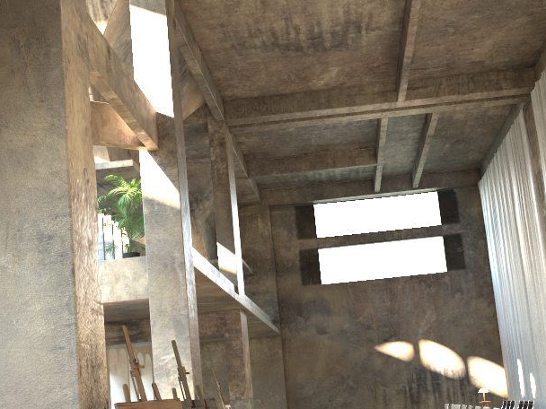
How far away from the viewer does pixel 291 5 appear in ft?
54.2

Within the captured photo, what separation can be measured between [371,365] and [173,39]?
17493 millimetres

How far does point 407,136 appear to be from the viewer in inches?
991

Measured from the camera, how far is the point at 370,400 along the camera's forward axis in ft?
91.9

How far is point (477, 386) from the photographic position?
2774cm

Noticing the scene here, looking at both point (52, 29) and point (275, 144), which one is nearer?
point (52, 29)

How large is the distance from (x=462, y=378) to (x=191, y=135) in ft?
44.5

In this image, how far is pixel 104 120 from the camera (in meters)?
12.7

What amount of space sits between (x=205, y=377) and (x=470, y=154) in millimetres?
12407

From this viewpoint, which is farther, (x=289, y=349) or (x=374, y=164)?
(x=289, y=349)

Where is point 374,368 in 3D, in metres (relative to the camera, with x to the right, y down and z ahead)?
(3.68, 5.98, 28.28)

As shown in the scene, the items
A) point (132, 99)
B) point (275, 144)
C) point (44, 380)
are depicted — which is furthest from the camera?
point (275, 144)

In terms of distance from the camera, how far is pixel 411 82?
20718 mm

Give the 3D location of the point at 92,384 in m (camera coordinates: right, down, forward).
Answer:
(-1.32, 1.31, 5.75)

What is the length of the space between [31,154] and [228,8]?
11.1 meters

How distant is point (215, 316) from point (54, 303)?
46.8 feet

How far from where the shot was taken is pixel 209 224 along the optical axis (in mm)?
28324

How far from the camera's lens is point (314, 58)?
1904cm

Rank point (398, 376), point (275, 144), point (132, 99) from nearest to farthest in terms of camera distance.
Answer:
point (132, 99)
point (275, 144)
point (398, 376)

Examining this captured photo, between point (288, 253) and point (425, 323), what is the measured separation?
5.71m

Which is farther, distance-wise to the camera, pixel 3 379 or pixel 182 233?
pixel 182 233

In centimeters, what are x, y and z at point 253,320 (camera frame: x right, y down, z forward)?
(-56, 338, 2281)

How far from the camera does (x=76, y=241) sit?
19.2 ft
